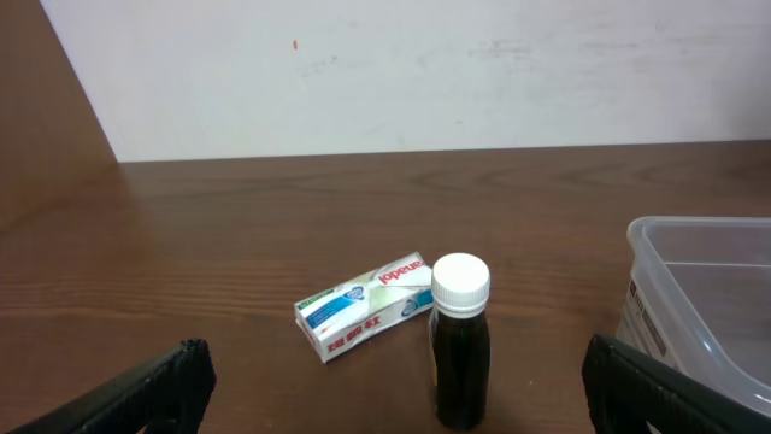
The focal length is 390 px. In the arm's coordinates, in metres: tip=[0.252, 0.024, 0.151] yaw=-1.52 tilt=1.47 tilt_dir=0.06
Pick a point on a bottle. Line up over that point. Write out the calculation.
Bottle: at (459, 335)
Going straight down, the gripper lands: below the image
Gap right in the image ≈ 0.033 m
Gap up in the image ≈ 0.075 m
Image right, in the arm's axes = (cos(yaw), sin(yaw)) = (cos(-1.52), sin(-1.52)) = (0.051, -0.999)
Image up, in the arm's axes = (-sin(yaw), cos(yaw)) = (0.999, 0.051)
Move = gap right * image right + gap up * image up = 0.033 * (0.051, -0.999) + 0.075 * (0.999, 0.051) = (0.077, -0.029) m
New position = tip + move = (0.252, 0.024) + (0.077, -0.029) = (0.329, -0.005) m
Length of the move = sqrt(0.077^2 + (-0.029)^2) = 0.082 m
Already lined up (within 0.02 m)? 0.082 >= 0.02, so no
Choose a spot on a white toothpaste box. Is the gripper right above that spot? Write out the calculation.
White toothpaste box: at (349, 312)
Going straight down, the gripper lands: below the image
Gap right in the image ≈ -0.036 m
Gap up in the image ≈ 0.145 m
Image right, in the arm's axes = (cos(yaw), sin(yaw)) = (cos(-1.52), sin(-1.52)) = (0.051, -0.999)
Image up, in the arm's axes = (-sin(yaw), cos(yaw)) = (0.999, 0.051)
Move = gap right * image right + gap up * image up = -0.036 * (0.051, -0.999) + 0.145 * (0.999, 0.051) = (0.143, 0.043) m
New position = tip + move = (0.252, 0.024) + (0.143, 0.043) = (0.395, 0.067) m
Length of the move = sqrt(0.143^2 + 0.043^2) = 0.149 m
Lined up (within 0.02 m)? 0.149 >= 0.02, so no
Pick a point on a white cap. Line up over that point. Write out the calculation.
White cap: at (461, 273)
Going straight down, the gripper lands: below the image
Gap right in the image ≈ 0.035 m
Gap up in the image ≈ 0.089 m
Image right, in the arm's axes = (cos(yaw), sin(yaw)) = (cos(-1.52), sin(-1.52)) = (0.051, -0.999)
Image up, in the arm's axes = (-sin(yaw), cos(yaw)) = (0.999, 0.051)
Move = gap right * image right + gap up * image up = 0.035 * (0.051, -0.999) + 0.089 * (0.999, 0.051) = (0.091, -0.030) m
New position = tip + move = (0.252, 0.024) + (0.091, -0.030) = (0.343, -0.006) m
Length of the move = sqrt(0.091^2 + (-0.030)^2) = 0.096 m
Already lined up (within 0.02 m)? 0.096 >= 0.02, so no
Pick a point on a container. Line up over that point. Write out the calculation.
Container: at (716, 300)
Going straight down, the gripper lands: below the image
Gap right in the image ≈ 0.219 m
Gap up in the image ≈ 0.134 m
Image right, in the arm's axes = (cos(yaw), sin(yaw)) = (cos(-1.52), sin(-1.52)) = (0.051, -0.999)
Image up, in the arm's axes = (-sin(yaw), cos(yaw)) = (0.999, 0.051)
Move = gap right * image right + gap up * image up = 0.219 * (0.051, -0.999) + 0.134 * (0.999, 0.051) = (0.145, -0.212) m
New position = tip + move = (0.252, 0.024) + (0.145, -0.212) = (0.397, -0.188) m
Length of the move = sqrt(0.145^2 + (-0.212)^2) = 0.257 m
Already lined up (within 0.02 m)? 0.257 >= 0.02, so no
